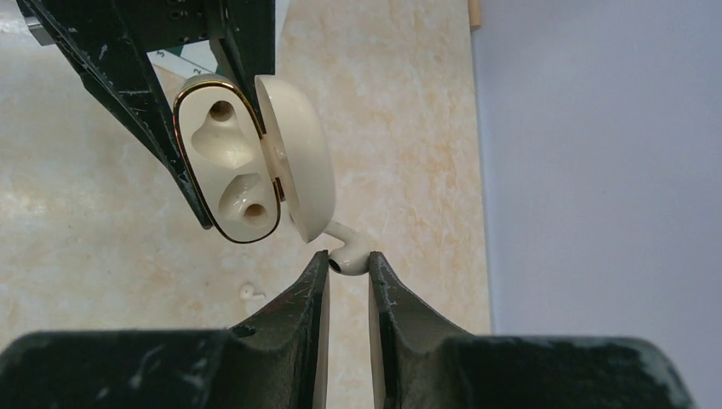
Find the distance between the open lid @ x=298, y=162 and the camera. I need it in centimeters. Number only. 10.2
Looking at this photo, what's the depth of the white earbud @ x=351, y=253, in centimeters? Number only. 14.1
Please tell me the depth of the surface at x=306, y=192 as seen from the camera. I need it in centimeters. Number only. 10.6
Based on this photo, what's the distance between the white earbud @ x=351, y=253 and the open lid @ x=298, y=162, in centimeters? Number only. 5.1
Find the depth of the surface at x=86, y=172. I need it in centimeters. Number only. 34.0
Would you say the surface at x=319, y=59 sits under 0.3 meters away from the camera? no
